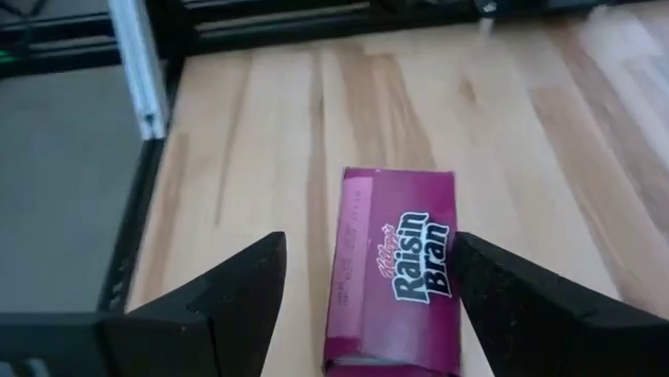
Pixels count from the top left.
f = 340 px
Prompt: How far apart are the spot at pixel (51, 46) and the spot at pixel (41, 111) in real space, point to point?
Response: 3.3 inches

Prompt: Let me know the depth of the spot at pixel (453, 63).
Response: 12.4 inches

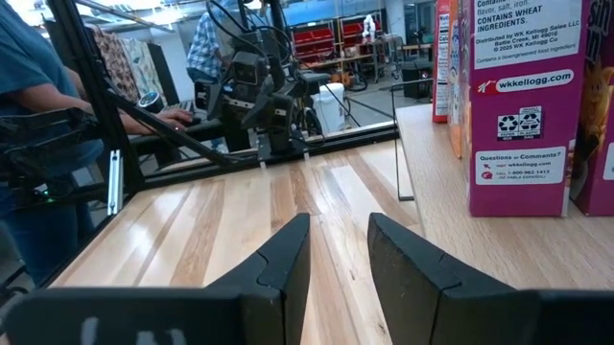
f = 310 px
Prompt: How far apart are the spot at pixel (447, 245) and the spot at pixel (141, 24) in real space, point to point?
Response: 173.1 inches

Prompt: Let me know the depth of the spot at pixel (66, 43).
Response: 23.4 inches

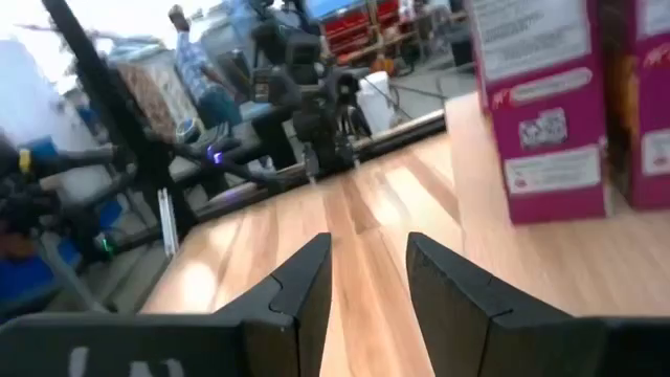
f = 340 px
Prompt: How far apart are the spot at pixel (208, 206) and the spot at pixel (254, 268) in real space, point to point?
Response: 13.6 inches

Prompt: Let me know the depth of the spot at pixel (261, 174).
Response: 30.9 inches

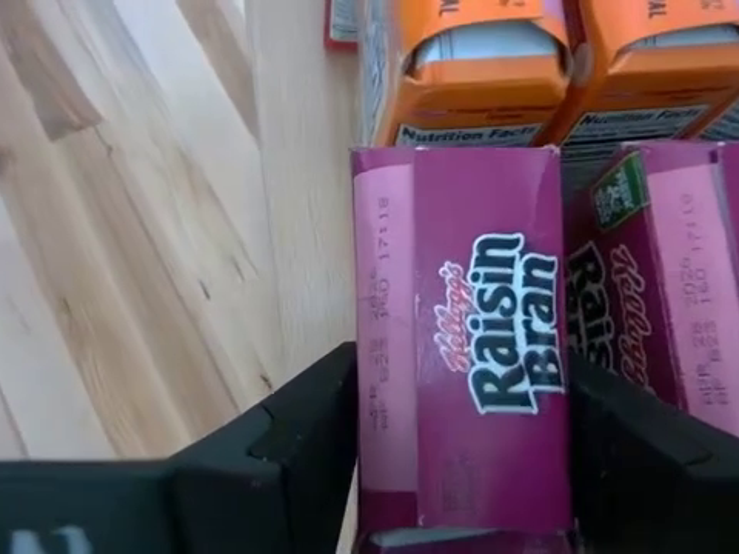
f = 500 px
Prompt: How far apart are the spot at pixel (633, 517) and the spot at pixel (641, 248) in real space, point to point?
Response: 2.1 inches

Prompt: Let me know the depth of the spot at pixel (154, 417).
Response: 12.9 inches

